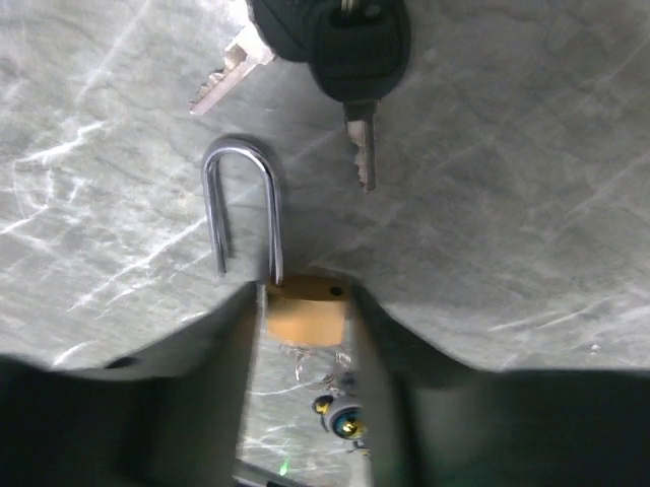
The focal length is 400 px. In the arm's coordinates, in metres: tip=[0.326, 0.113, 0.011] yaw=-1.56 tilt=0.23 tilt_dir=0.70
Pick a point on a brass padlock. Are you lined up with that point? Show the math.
Brass padlock: pixel (306, 304)
Going straight down, the gripper lands at: (307, 293)
Offset right in the image ≈ 0.001 m
Offset up in the image ≈ 0.003 m
Image right, in the arm's axes = (cos(yaw), sin(yaw)) = (cos(-1.56), sin(-1.56)) = (0.011, -1.000)
Image up, in the arm's axes = (-sin(yaw), cos(yaw)) = (1.000, 0.011)
Move = offset right × image right + offset up × image up = 0.001 × (0.011, -1.000) + 0.003 × (1.000, 0.011) = (0.003, -0.001) m
Target = tip + move = (0.326, 0.113) + (0.003, -0.001) = (0.329, 0.112) m
Distance to move = √(0.003² + (-0.001)²) = 0.003 m
Lined up (within 0.02 m)? 0.003 < 0.02, so yes
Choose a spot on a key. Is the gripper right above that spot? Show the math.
Key: pixel (360, 46)
Going straight down, the gripper lands at: (307, 293)
Offset right in the image ≈ 0.015 m
Offset up in the image ≈ 0.088 m
Image right, in the arm's axes = (cos(yaw), sin(yaw)) = (cos(-1.56), sin(-1.56)) = (0.011, -1.000)
Image up, in the arm's axes = (-sin(yaw), cos(yaw)) = (1.000, 0.011)
Move = offset right × image right + offset up × image up = 0.015 × (0.011, -1.000) + 0.088 × (1.000, 0.011) = (0.088, -0.014) m
Target = tip + move = (0.326, 0.113) + (0.088, -0.014) = (0.414, 0.099) m
Distance to move = √(0.088² + (-0.014)²) = 0.089 m
Lined up (within 0.02 m)? 0.089 ≥ 0.02, so no
